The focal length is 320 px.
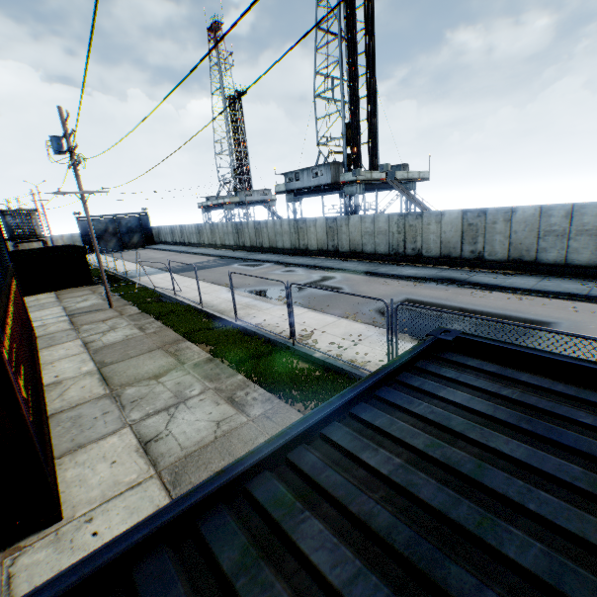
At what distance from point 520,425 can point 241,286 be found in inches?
758

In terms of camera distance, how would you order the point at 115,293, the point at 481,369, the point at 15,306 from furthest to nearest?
the point at 115,293
the point at 15,306
the point at 481,369

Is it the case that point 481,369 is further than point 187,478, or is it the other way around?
point 187,478

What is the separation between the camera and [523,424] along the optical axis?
2.04m

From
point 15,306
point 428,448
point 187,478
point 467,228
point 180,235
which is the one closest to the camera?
point 428,448

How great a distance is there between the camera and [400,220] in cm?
2115

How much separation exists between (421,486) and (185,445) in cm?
587

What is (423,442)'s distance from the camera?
1.97 metres

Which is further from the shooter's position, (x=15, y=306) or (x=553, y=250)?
(x=553, y=250)

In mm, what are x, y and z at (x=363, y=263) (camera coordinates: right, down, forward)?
(4737, -2582, 23176)

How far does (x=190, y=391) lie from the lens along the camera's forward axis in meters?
8.30

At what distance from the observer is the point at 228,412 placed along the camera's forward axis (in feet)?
23.9

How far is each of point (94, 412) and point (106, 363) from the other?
310 cm

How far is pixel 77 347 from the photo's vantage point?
39.8 ft

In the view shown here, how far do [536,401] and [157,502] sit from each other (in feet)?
18.2

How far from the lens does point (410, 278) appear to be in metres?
18.3

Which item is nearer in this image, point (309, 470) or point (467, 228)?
point (309, 470)

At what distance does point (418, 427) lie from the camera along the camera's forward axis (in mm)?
2130

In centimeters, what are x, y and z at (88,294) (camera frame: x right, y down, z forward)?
(-1431, -31, 2156)

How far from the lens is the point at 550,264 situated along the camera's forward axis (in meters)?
15.6

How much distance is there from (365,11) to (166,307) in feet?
115

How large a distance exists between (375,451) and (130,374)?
9.53 meters

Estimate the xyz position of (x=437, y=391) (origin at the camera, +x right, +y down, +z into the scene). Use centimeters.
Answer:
(107, 72, 246)
